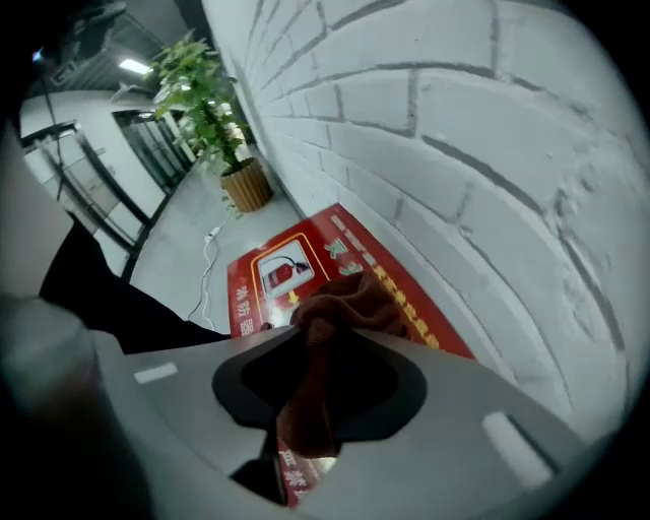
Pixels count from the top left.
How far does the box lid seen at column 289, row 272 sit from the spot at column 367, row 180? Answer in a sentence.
The Euclidean distance from the spot at column 367, row 180 to the box lid seen at column 289, row 272 measures 16.7 cm.
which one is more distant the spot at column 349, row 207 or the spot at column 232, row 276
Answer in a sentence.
Comparing the spot at column 349, row 207 with the spot at column 232, row 276, the object at greater depth is the spot at column 349, row 207.
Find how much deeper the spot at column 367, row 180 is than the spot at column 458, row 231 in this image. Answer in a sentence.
Taking the spot at column 458, row 231 as the reference, the spot at column 367, row 180 is farther away by 9.3 cm.
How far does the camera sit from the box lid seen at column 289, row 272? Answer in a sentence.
Seen from the camera, the box lid seen at column 289, row 272 lies at a depth of 15.9 cm.
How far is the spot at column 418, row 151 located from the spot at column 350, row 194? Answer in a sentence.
Measured in 3D, the distance from the spot at column 418, row 151 to the spot at column 350, row 194 is 17.0 cm.
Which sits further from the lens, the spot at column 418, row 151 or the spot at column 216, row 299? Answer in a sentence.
Of the spot at column 216, row 299 and the spot at column 418, row 151, the one farther from the camera is the spot at column 216, row 299.
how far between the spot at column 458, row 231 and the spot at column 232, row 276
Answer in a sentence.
The direct distance between the spot at column 458, row 231 and the spot at column 232, row 276 works out to 25.4 cm.
